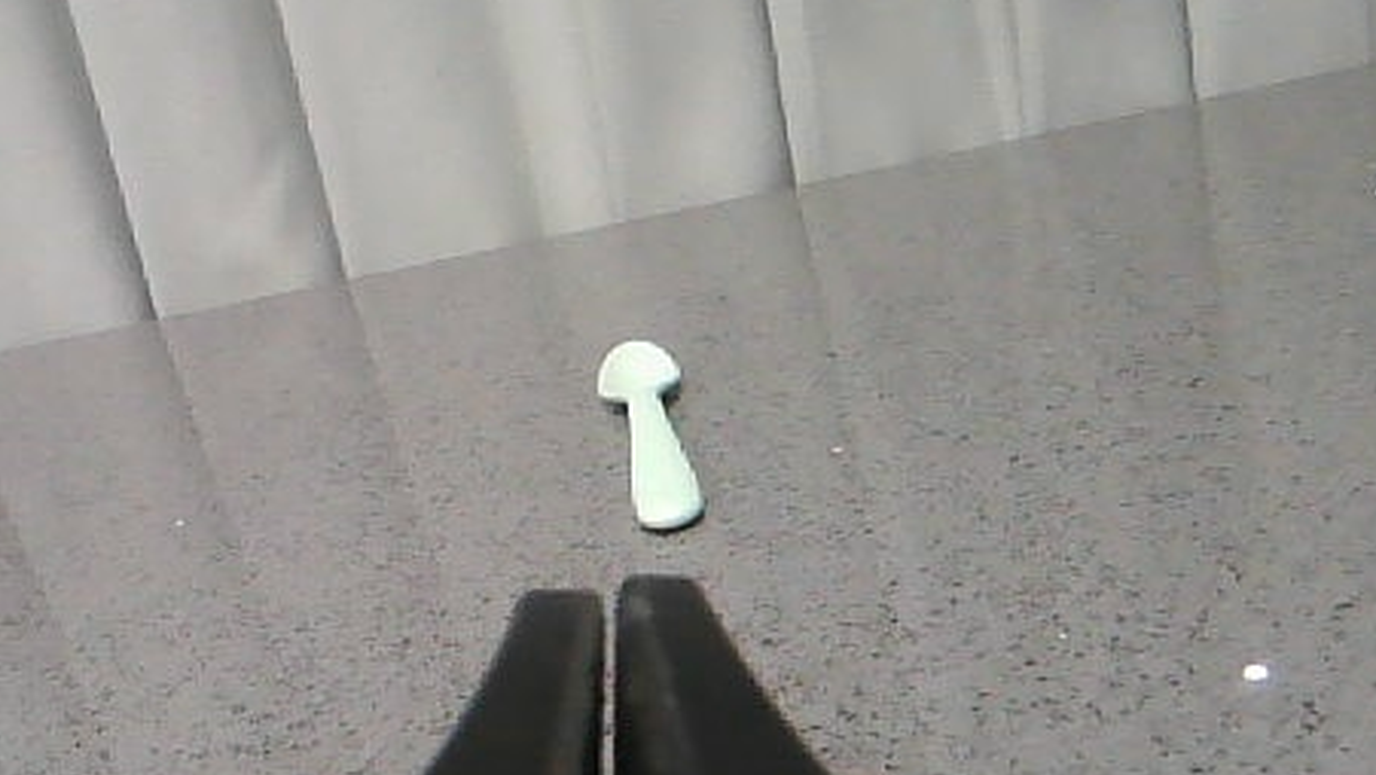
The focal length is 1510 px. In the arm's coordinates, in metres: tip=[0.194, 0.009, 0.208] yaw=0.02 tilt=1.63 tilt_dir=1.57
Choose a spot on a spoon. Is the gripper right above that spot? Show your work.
Spoon: pixel (645, 434)
Where the gripper would land: below the picture
Offset right in the picture ≈ -0.001 m
Offset up in the picture ≈ 0.392 m
Picture right, in the arm's axes = (cos(yaw), sin(yaw)) = (cos(0.02), sin(0.02)) = (1.000, 0.020)
Picture up, in the arm's axes = (-sin(yaw), cos(yaw)) = (-0.020, 1.000)
Move = offset right × picture right + offset up × picture up = -0.001 × (1.000, 0.020) + 0.392 × (-0.020, 1.000) = (-0.009, 0.392) m
Goal = tip + move = (0.194, 0.009) + (-0.009, 0.392) = (0.185, 0.401) m
Length of the move = √((-0.009)² + 0.392²) = 0.392 m
Lined up (within 0.02 m)? 0.392 ≥ 0.02, so no
